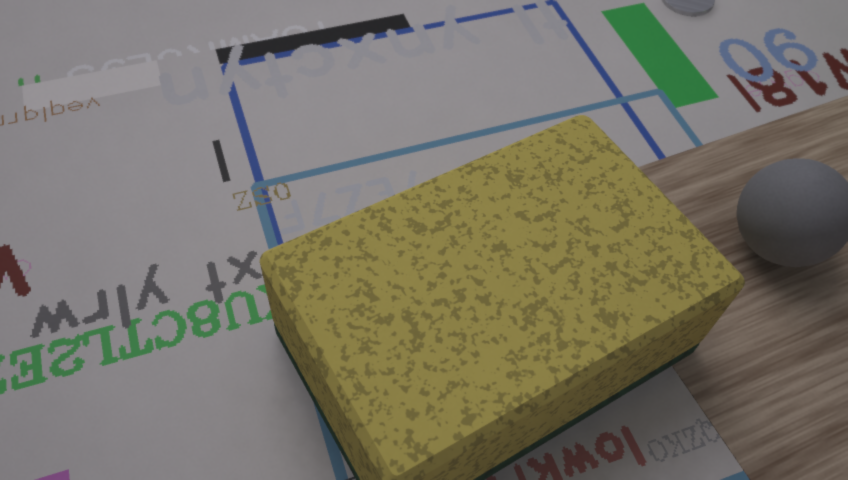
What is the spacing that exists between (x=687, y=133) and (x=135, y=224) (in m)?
0.181

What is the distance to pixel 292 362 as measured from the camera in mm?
197

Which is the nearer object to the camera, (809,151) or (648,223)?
(648,223)

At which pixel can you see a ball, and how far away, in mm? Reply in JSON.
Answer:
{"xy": [795, 212], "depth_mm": 204}

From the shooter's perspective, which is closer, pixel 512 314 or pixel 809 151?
pixel 512 314

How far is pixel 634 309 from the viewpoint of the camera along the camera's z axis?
171 millimetres

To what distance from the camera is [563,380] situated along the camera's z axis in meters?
0.160

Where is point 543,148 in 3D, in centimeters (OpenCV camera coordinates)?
(3.1, -2.4, 19.8)

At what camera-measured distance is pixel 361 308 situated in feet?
0.550

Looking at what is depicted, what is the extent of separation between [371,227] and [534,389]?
0.178 ft

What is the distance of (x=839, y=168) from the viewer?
0.821 feet

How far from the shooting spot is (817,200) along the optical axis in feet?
0.664

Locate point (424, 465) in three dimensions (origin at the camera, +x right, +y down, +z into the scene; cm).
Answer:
(0.0, 4.5, 14.9)

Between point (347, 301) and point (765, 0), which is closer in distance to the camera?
point (347, 301)

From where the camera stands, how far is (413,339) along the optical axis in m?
0.164

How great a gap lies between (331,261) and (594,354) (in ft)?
0.206

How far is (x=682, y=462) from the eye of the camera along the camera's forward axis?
0.190 metres

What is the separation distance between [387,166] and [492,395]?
0.340 ft
